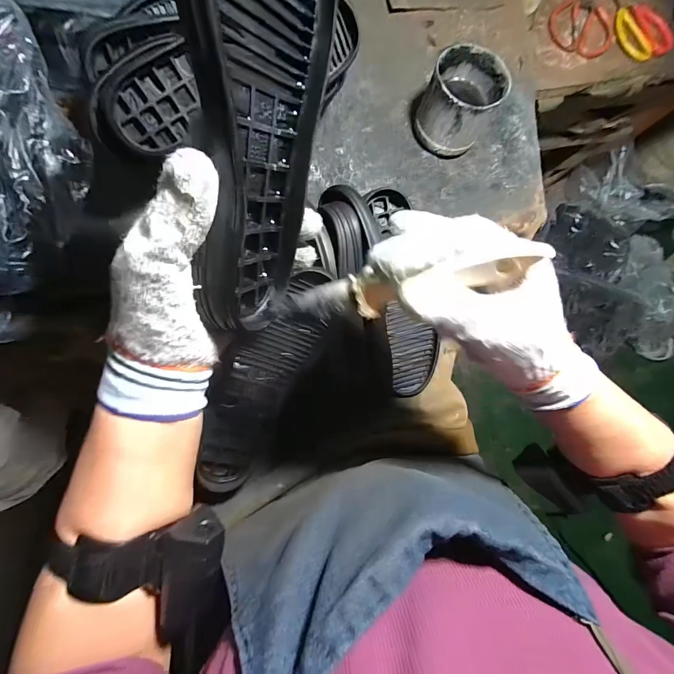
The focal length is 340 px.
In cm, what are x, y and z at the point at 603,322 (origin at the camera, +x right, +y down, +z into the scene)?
(74.2, -3.9, 95.2)

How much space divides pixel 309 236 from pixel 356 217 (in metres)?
0.143

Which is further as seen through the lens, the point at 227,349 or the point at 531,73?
the point at 531,73

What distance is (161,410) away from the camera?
0.227 m

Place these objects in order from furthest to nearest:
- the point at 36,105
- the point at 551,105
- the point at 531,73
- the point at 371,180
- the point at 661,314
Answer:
the point at 661,314 → the point at 551,105 → the point at 531,73 → the point at 371,180 → the point at 36,105

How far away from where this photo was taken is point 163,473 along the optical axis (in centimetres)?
23.5

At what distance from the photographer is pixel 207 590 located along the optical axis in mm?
230

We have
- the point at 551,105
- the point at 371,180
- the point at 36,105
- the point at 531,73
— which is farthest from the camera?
the point at 551,105

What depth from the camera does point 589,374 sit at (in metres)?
0.244

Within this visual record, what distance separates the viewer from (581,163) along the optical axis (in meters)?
1.081

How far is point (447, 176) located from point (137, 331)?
1.515 ft

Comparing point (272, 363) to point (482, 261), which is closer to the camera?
point (482, 261)

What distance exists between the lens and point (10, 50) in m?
0.311

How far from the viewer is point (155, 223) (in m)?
0.167

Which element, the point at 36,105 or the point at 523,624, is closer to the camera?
the point at 523,624

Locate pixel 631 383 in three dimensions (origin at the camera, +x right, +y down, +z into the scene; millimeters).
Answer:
(993, 158, 1154)

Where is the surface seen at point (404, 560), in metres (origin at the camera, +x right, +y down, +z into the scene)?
(0.036, 0.118, 0.180)

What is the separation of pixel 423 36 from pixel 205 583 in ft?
2.358

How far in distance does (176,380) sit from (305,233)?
0.134 meters

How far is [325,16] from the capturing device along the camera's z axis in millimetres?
188

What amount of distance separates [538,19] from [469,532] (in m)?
0.825

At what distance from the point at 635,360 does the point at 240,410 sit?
4.148ft

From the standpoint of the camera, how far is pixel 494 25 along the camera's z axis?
0.537 metres
